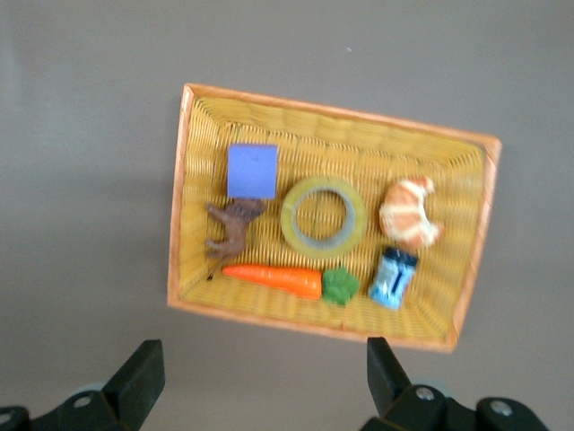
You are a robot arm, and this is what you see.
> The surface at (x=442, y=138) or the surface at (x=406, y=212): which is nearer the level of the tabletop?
the surface at (x=406, y=212)
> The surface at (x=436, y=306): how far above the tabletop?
2.1 cm
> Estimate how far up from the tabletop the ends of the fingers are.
32.6 cm
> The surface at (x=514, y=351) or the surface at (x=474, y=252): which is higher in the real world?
the surface at (x=474, y=252)
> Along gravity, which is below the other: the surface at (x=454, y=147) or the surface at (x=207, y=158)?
the surface at (x=207, y=158)
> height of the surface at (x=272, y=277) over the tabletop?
2.5 cm
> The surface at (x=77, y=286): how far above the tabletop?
0.0 cm
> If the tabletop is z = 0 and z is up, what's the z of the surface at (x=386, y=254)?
1.8 cm
